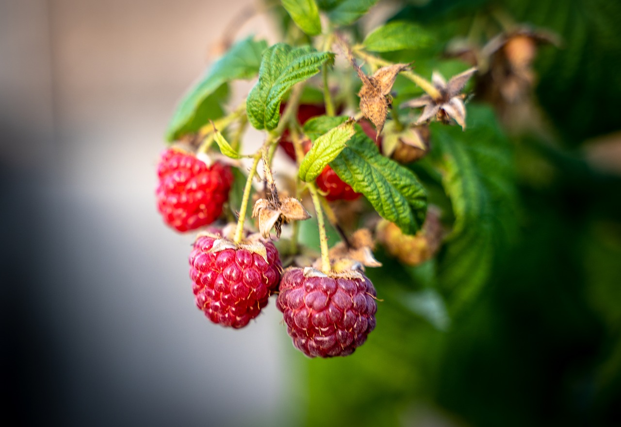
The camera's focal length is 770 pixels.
Prompt: Set the gripper width for the ripe red raspberry at <327, 311>: how wide is it? Answer in cm. Just the number.
Response: 2.0

Prompt: I'm wondering whether the cluster of raspberries at <259, 268> is less wide than 2 cm. Return a boolean.
Response: false

Prompt: camera to the cluster of raspberries at <259, 268> distance pls
Answer in cm. Just the number.
Response: 15.1

Prompt: Figure out the length of the green stem at <246, 197>. Answer in cm. Just the number.
Response: 1.9

Prompt: Say the depth of the green leaf at <475, 200>. Answer in cm. Just the number.
Response: 19.1

